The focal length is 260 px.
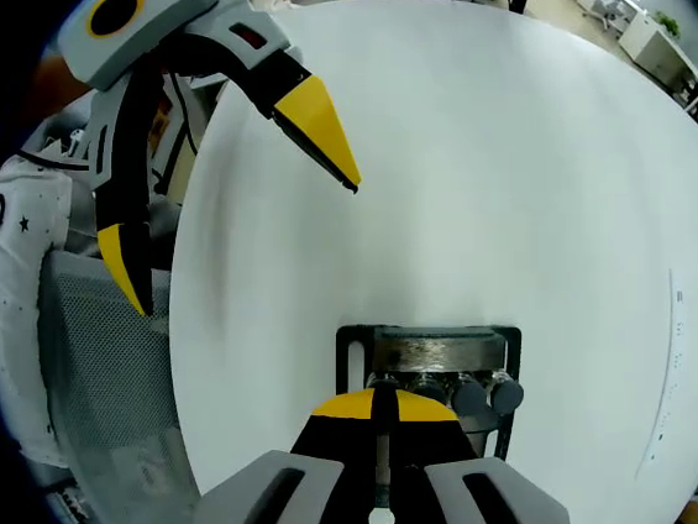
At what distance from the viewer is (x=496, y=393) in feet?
0.350

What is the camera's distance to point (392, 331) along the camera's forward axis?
0.504 feet

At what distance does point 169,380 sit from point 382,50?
1.491ft

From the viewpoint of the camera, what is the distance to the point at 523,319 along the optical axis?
0.166 m

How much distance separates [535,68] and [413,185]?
0.851 feet

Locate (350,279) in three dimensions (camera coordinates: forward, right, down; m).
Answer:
(0.195, 0.001, 0.013)

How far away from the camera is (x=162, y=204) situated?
0.306 metres

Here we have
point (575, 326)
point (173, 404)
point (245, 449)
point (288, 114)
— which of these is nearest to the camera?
point (288, 114)

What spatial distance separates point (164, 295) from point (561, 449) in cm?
42.9

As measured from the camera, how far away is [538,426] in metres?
0.145

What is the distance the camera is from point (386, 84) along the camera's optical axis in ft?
0.727

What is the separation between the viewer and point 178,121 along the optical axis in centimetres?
104.0

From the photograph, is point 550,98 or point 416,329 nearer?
point 416,329

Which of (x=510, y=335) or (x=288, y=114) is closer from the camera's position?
(x=288, y=114)

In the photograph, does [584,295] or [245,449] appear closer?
[584,295]

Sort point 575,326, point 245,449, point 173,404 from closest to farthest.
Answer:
point 575,326 → point 245,449 → point 173,404

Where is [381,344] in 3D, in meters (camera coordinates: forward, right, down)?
(0.141, 0.017, 0.046)

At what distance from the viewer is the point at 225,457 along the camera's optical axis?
18.9cm

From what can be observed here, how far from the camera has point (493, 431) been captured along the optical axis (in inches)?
6.00

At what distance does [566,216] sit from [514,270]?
0.259ft

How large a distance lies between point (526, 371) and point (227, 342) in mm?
251

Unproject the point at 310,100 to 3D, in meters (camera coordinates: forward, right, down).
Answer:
(0.095, -0.018, -0.068)

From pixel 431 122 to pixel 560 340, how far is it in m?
0.222
